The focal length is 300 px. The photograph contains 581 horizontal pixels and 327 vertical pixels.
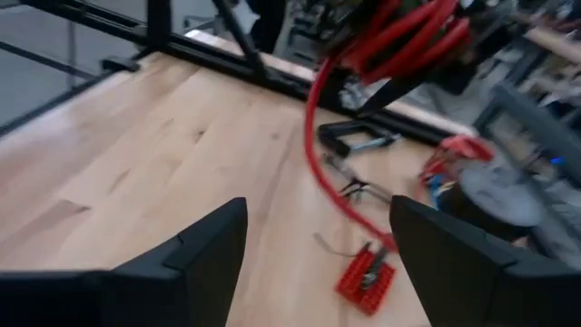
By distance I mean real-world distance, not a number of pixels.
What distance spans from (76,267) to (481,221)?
1.471 ft

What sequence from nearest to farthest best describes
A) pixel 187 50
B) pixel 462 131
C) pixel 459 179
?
pixel 459 179
pixel 187 50
pixel 462 131

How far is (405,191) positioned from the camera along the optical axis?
473mm

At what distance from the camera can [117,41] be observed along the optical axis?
574 mm

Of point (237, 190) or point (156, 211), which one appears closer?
point (156, 211)

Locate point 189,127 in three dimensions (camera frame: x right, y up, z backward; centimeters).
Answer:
(-14.9, 5.0, -43.8)

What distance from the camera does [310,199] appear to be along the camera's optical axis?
396 mm

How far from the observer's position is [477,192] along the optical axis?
398mm

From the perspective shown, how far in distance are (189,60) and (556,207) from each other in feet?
5.088

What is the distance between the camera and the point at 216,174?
1.253 feet

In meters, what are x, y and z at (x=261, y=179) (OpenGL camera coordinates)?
(-0.037, -0.024, -0.399)

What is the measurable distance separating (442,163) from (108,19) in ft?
2.334

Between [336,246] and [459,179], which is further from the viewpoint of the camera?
[459,179]

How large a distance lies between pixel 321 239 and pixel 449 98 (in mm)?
3837

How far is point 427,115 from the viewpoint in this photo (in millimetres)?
735

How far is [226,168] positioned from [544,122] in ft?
5.572

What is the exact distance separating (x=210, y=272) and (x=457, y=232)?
2.48 inches

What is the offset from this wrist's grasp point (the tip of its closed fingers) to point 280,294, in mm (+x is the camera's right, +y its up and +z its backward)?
(-18, -111, -176)

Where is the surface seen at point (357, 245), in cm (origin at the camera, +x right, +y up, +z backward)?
(8.3, -10.3, -36.0)

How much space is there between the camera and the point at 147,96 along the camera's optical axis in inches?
18.33

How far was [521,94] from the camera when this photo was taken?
64.33 inches

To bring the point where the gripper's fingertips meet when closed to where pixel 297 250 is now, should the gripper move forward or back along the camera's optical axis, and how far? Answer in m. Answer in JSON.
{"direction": "forward", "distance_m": 0.221}

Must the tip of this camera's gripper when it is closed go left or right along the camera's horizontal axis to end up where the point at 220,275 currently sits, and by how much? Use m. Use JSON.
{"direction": "left", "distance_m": 0.029}

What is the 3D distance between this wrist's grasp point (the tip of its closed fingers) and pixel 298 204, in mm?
276

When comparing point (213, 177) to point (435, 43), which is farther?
point (213, 177)

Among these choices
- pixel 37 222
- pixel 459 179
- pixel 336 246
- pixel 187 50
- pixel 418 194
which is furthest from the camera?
pixel 187 50

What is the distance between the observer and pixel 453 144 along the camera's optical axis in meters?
0.524
